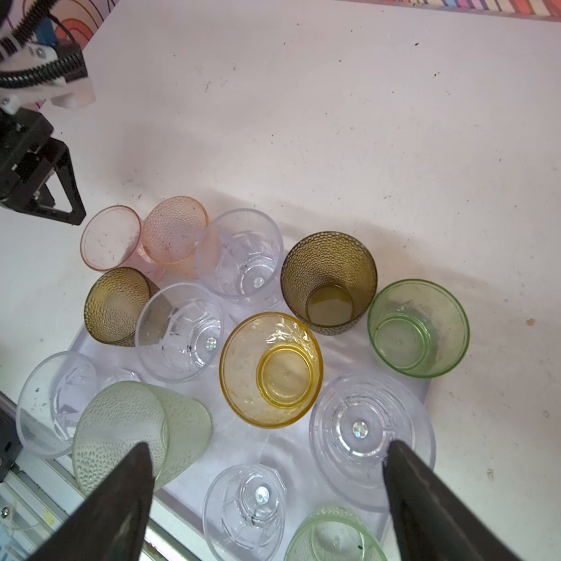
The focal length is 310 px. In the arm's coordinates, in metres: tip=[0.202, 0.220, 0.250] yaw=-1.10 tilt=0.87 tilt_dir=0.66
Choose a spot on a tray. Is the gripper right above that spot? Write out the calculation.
Tray: pixel (242, 442)
Where the gripper would land: (313, 428)
Offset right in the image ≈ -0.073 m
Offset up in the image ≈ -0.012 m
Image right, in the arm's axes = (cos(yaw), sin(yaw)) = (cos(-1.10), sin(-1.10)) = (0.454, -0.891)
Image up, in the arm's axes = (-sin(yaw), cos(yaw)) = (0.891, 0.454)
Move = offset right × image right + offset up × image up = -0.073 × (0.454, -0.891) + (-0.012) × (0.891, 0.454) = (-0.044, 0.060) m
New position = tip + move = (0.202, 0.220) + (-0.044, 0.060) = (0.158, 0.280) m
Length of the move = √((-0.044)² + 0.060²) = 0.074 m
Lined up (within 0.02 m)? 0.074 ≥ 0.02, so no
